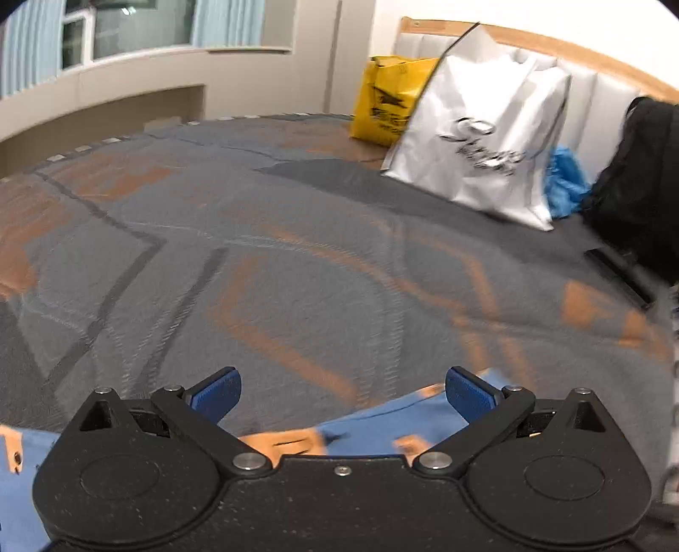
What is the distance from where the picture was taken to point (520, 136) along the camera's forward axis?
427mm

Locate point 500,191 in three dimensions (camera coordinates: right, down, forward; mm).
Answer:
(257, -171, 475)

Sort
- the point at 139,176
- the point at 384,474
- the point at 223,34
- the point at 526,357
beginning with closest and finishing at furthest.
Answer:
the point at 384,474 → the point at 526,357 → the point at 139,176 → the point at 223,34

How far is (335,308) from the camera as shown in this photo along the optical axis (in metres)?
0.273

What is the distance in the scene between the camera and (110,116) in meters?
1.237

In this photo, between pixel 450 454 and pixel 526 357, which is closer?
pixel 450 454

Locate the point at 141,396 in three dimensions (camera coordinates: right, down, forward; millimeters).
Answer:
(-139, 70, 174)

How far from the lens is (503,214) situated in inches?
19.58

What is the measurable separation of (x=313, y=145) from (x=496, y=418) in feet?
2.600

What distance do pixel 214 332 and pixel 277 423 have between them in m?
0.093

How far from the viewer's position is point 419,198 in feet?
1.708

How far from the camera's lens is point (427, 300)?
0.301m

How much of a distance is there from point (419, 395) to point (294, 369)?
0.087 metres

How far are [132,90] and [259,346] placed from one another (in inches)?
61.01

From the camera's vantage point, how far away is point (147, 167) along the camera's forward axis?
530 mm

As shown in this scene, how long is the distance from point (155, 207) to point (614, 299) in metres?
0.705

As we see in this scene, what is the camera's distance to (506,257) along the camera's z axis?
399 mm

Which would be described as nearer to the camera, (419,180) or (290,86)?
(419,180)

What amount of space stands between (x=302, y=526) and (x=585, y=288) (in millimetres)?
488

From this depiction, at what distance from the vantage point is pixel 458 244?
0.402 m

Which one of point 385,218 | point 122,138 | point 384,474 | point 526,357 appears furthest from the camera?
point 122,138

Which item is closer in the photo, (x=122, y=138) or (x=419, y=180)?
(x=419, y=180)

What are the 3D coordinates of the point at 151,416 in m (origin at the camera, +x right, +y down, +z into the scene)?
(-0.059, 0.037, 0.078)
